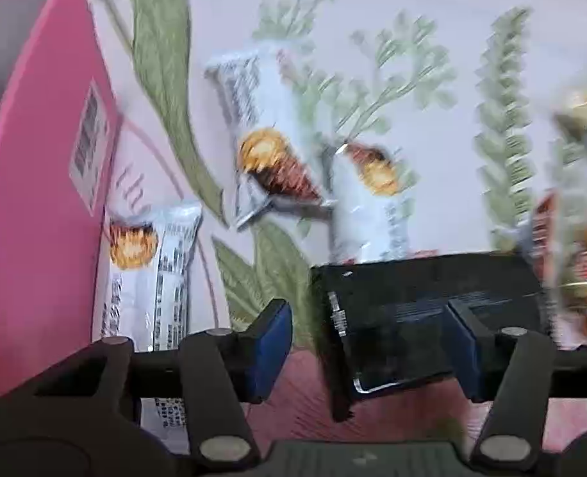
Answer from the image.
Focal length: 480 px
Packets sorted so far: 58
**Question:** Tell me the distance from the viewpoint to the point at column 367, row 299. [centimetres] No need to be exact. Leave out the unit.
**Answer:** 18

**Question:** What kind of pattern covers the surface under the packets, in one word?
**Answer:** Leaves

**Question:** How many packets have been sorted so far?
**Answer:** 58 packets

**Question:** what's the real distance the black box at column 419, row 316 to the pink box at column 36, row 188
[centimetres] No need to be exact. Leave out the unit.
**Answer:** 15

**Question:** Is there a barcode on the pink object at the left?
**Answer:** Yes, it has a barcode on a white label.

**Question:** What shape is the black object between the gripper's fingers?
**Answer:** A rectangular box

